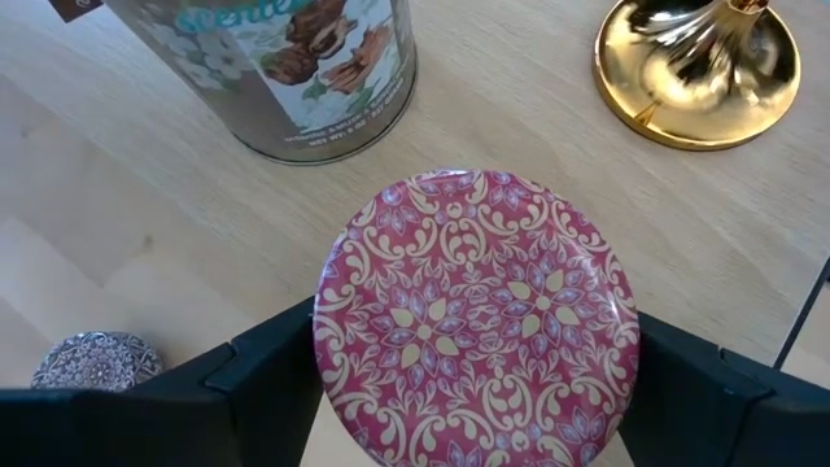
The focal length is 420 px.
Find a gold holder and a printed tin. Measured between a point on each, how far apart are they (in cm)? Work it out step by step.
Gold holder: at (693, 65), depth ≈ 14.2 cm
Printed tin: at (298, 65), depth ≈ 10.5 cm
Difference across the image ≈ 12.5 cm
Depth difference = 14.2 − 10.5 = 3.7 cm
Total distance = √(difference across the image² + depth difference²) = √(12.5² + 3.7²) = 13.0 cm
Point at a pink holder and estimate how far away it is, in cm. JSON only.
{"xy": [479, 318], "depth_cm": 7.8}
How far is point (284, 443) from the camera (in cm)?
7.7
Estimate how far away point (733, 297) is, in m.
0.129
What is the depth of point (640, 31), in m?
0.151
